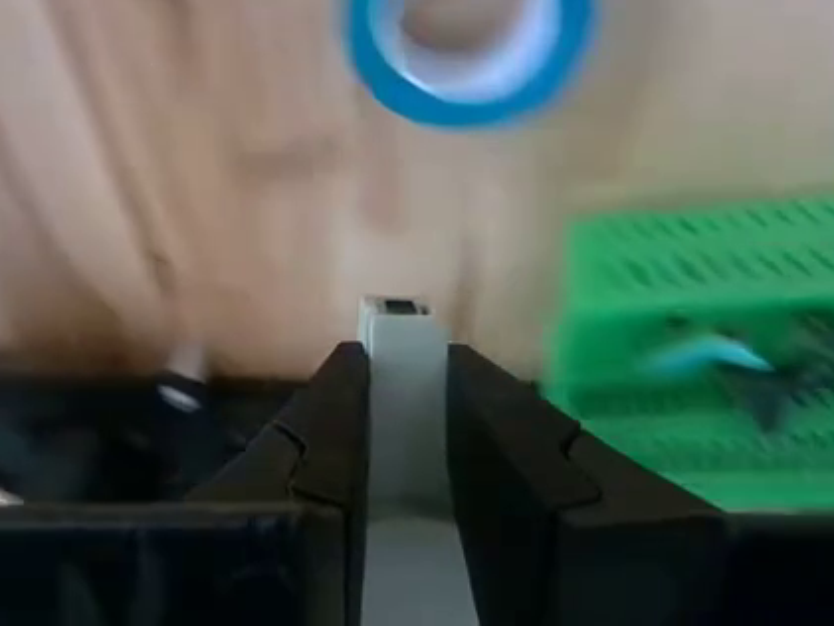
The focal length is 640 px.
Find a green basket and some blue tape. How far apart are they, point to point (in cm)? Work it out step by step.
Green basket: at (726, 270), depth ≈ 18.4 cm
Blue tape: at (391, 82), depth ≈ 16.9 cm
Difference in the image plane ≈ 11.0 cm
Depth difference = 18.4 − 16.9 = 1.5 cm
Total distance = √(difference in the image plane² + depth difference²) = √(11.0² + 1.5²) = 11.1 cm
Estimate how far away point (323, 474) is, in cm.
6.5
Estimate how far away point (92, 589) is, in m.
0.04
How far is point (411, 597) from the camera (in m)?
0.09
